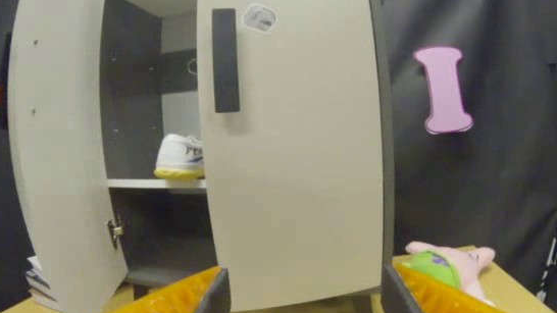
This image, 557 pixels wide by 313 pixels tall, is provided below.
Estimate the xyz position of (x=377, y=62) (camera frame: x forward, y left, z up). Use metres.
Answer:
(0.461, -0.150, 0.162)

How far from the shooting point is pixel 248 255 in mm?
441

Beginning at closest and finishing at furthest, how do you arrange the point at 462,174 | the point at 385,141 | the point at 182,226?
1. the point at 385,141
2. the point at 182,226
3. the point at 462,174

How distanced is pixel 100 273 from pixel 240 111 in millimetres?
399

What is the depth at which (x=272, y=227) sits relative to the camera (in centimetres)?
44.5

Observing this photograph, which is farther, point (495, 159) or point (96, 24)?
point (495, 159)

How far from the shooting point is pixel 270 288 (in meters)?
0.447

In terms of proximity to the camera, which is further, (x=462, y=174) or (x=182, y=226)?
(x=462, y=174)

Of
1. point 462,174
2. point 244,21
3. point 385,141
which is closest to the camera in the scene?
point 244,21

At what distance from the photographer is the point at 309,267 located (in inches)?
17.93

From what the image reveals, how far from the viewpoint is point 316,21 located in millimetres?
428

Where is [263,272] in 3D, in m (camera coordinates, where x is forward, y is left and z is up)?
(0.446, 0.023, -0.191)

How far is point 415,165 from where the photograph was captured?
37.03 inches

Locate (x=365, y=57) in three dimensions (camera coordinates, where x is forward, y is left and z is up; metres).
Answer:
(0.452, -0.128, 0.166)

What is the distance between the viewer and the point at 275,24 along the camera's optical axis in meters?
0.418

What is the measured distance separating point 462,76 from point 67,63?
1038 mm

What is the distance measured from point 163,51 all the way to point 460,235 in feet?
3.655

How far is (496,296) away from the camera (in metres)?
0.575

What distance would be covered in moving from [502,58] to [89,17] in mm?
1155

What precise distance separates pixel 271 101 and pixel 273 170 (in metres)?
0.106

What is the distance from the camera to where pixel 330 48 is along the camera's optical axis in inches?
17.23

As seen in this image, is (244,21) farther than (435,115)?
No

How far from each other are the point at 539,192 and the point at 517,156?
18.6 centimetres
